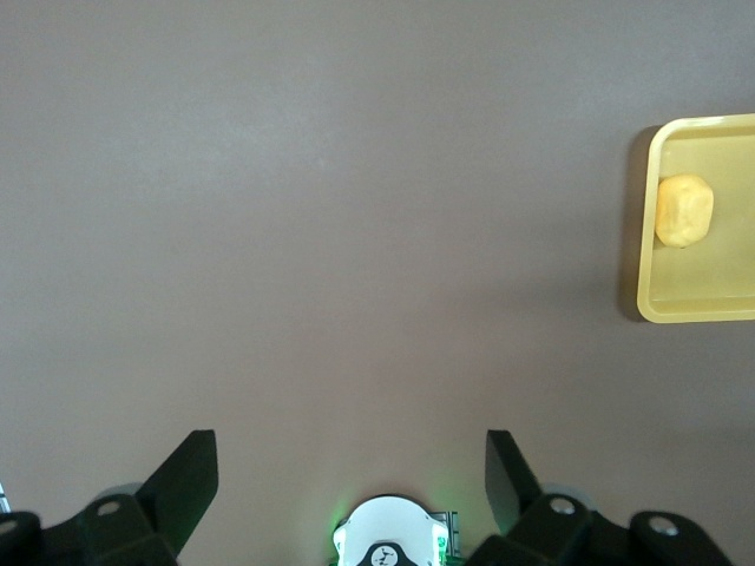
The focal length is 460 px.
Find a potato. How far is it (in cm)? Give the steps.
Pixel: (683, 211)
Edges: (681, 247), (687, 175)
Size in the image = √((687 - 681)² + (247 - 175)²) = 72 px
True size ≈ 8.9 cm
Distance from the camera = focal length · true size / size in the image = 460 · 8.9 / 72 = 56.9 cm
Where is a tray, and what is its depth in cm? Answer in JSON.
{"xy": [695, 310], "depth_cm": 61.4}
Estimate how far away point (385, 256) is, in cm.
63.3
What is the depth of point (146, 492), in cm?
11.6
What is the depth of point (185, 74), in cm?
58.7
